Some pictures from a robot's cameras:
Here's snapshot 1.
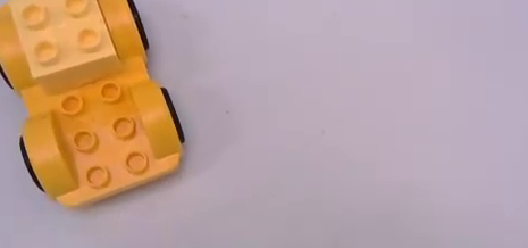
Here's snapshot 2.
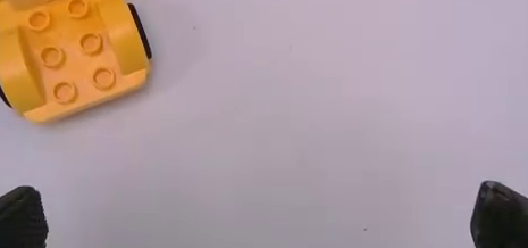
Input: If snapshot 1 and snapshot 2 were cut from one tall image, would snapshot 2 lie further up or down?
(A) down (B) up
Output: (A) down
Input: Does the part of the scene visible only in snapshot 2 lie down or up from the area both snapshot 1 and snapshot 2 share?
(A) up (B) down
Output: (B) down
